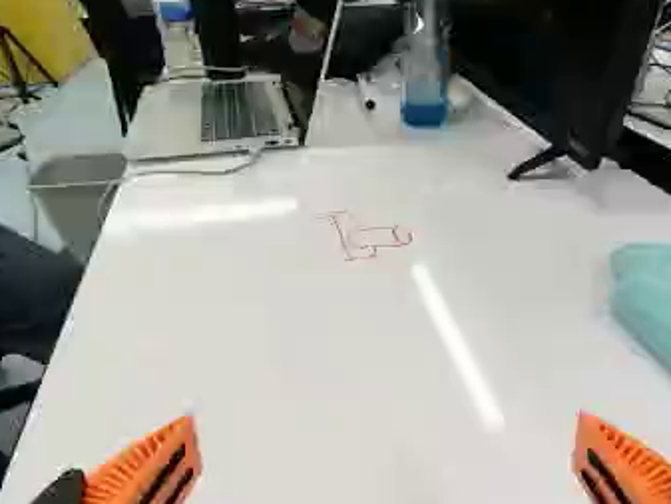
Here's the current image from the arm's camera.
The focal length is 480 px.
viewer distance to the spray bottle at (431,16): 66.9 centimetres
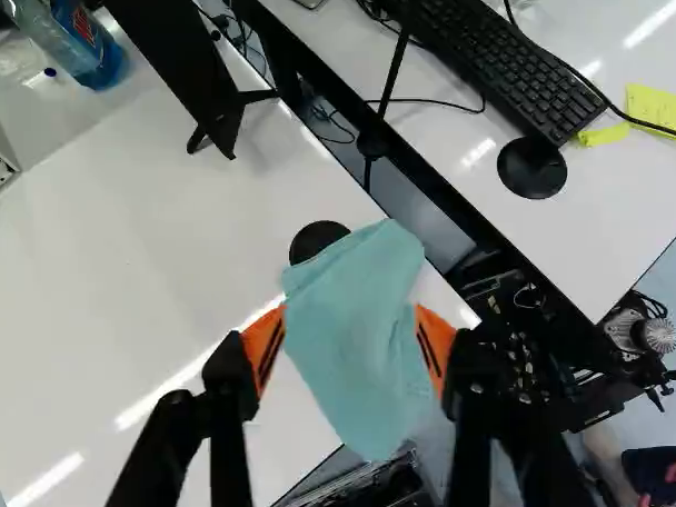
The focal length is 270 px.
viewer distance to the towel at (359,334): 28.2 centimetres
